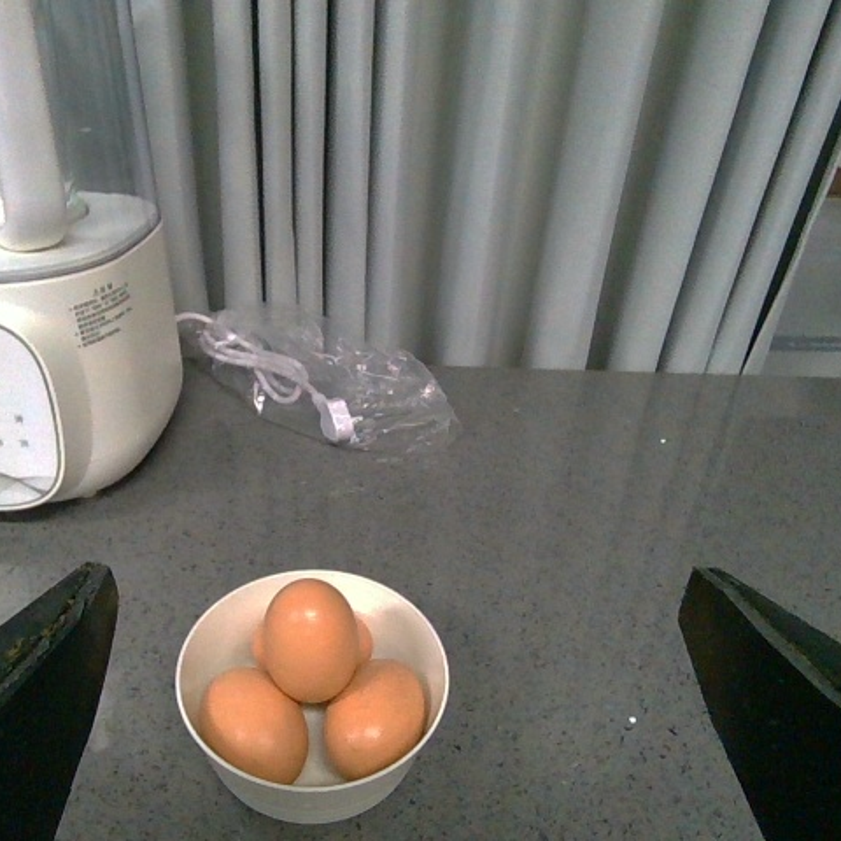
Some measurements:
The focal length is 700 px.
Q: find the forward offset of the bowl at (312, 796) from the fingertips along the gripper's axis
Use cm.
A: 7.9 cm
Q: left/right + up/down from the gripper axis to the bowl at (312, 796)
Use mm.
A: 15 mm left, then 177 mm down
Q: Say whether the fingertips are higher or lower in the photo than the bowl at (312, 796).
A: higher
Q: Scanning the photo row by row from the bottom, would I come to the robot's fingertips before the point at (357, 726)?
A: no
